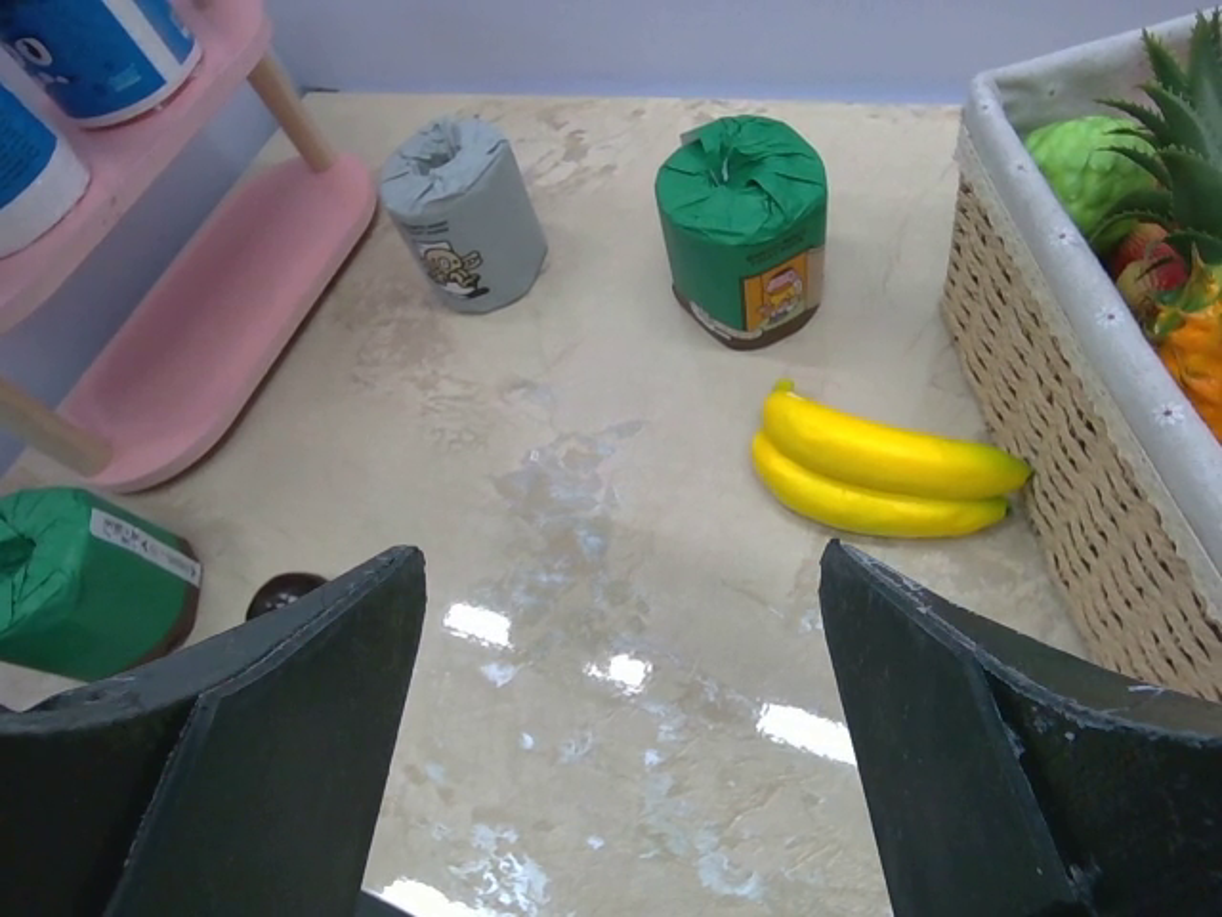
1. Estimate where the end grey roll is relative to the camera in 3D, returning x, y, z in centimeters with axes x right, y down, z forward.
(-12.4, -19.6, 54.2)
